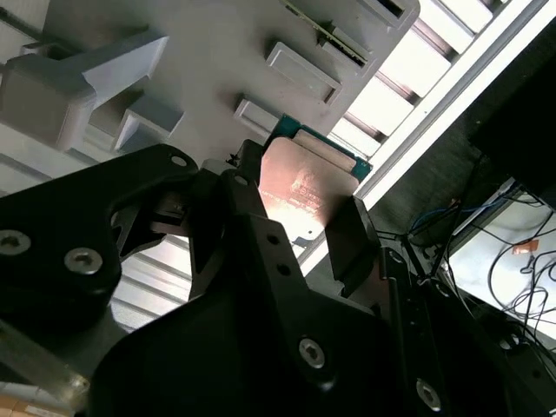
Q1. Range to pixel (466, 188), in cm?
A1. Roughly 121.7 centimeters from the viewpoint.

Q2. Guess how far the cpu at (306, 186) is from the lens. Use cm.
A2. Approximately 14.6 centimeters.

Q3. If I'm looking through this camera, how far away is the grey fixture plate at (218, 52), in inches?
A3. Somewhere near 9.9 inches.

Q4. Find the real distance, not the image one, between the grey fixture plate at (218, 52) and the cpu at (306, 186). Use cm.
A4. approx 15.8 centimeters

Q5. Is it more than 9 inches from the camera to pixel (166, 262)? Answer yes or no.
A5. Yes.

